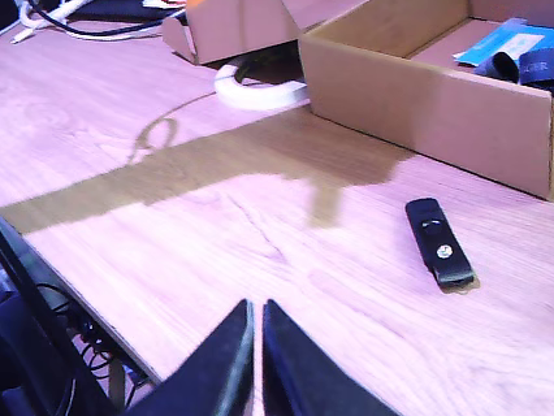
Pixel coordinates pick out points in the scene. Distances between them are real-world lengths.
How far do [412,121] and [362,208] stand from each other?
7.2cm

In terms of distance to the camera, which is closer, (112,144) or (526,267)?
(526,267)

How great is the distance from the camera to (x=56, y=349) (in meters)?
1.055

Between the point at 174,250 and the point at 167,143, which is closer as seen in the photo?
the point at 174,250

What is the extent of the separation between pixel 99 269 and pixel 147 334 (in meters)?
0.077

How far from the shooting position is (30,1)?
855mm

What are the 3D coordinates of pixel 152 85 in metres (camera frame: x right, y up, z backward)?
(-0.130, 0.129, -0.612)

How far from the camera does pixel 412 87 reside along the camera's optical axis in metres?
0.385

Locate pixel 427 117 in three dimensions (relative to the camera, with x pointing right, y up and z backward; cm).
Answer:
(9.8, 5.9, -39.0)

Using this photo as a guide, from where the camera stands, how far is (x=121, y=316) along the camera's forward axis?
35.1cm

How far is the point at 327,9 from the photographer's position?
2.175ft

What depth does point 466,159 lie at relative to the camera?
0.384 meters

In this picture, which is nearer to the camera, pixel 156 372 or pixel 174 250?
pixel 156 372

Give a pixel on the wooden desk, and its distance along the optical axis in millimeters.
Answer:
(254,229), 389 millimeters

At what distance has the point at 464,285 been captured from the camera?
0.316 metres

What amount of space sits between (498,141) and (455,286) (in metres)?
0.097

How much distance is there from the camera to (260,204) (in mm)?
408

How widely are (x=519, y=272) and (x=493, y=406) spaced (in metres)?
0.082
